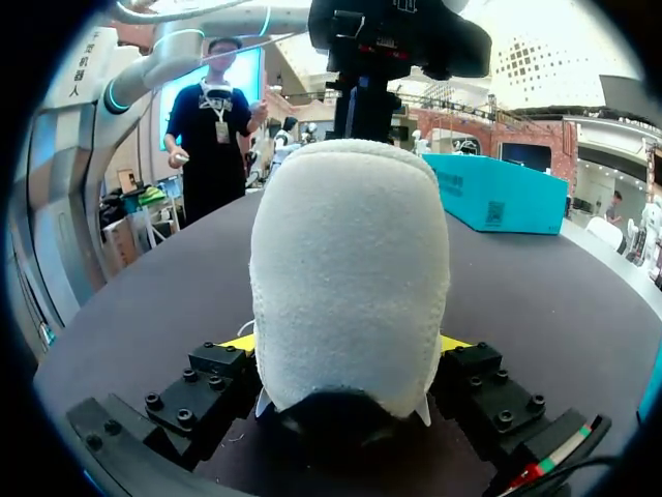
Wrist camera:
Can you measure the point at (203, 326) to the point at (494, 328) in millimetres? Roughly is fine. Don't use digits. Two hundred forty-eight millimetres
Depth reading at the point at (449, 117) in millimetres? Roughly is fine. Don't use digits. Five thousand three hundred fifty-three millimetres
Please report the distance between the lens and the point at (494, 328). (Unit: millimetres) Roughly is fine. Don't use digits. One hundred forty-three millimetres
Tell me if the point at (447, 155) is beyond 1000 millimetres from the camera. No
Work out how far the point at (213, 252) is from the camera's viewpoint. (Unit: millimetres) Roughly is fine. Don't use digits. Two hundred ninety-five millimetres
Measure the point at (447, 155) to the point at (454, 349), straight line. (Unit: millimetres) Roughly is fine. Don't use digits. Five hundred millimetres
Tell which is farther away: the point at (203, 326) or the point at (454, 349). The point at (203, 326)
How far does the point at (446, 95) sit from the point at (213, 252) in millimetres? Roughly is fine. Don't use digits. Seven thousand eight hundred twenty-one millimetres
